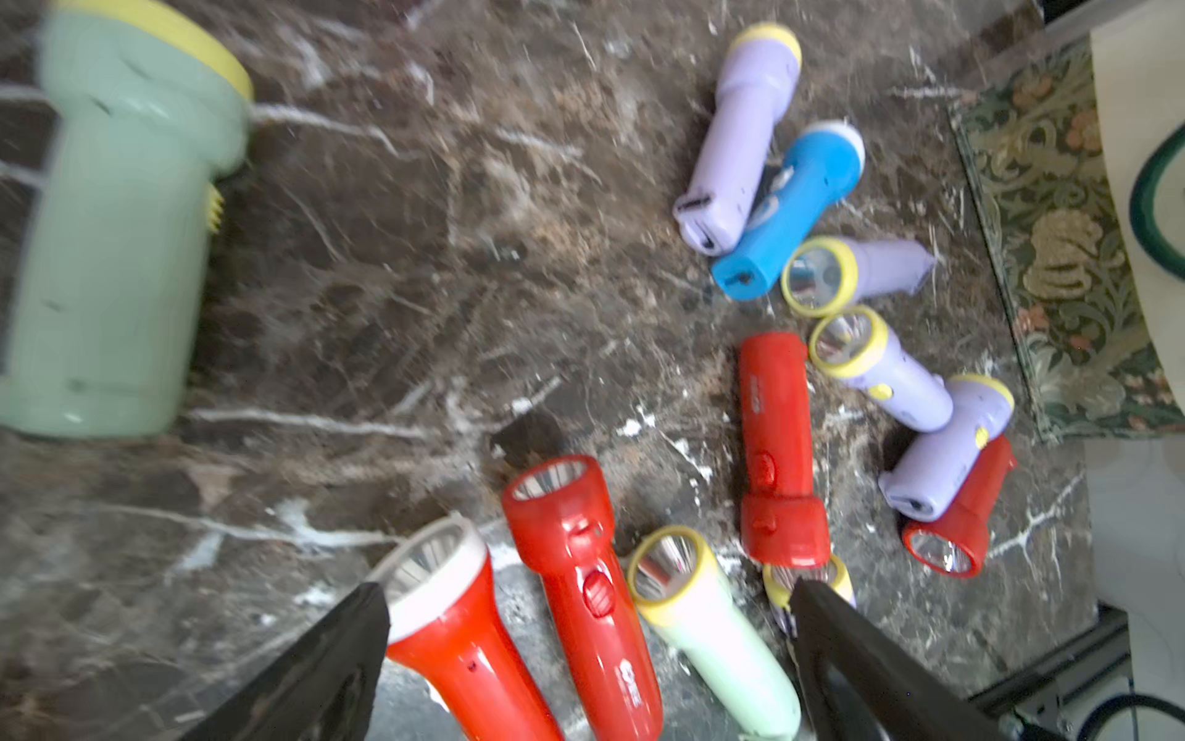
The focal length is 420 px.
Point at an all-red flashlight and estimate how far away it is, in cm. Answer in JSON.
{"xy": [784, 513], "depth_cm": 22.2}
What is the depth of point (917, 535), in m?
0.31
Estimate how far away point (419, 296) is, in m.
0.19
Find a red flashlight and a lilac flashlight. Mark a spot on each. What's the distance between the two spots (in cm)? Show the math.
Red flashlight: at (557, 505), depth ≈ 16.3 cm
Lilac flashlight: at (763, 63), depth ≈ 23.3 cm
Offset across the image ≈ 23.9 cm
Depth offset = 23.3 - 16.3 = 7.0 cm
Straight-line distance = √(offset across the image² + depth offset²) = √(23.9² + 7.0²) = 24.9 cm
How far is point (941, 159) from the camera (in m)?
0.39
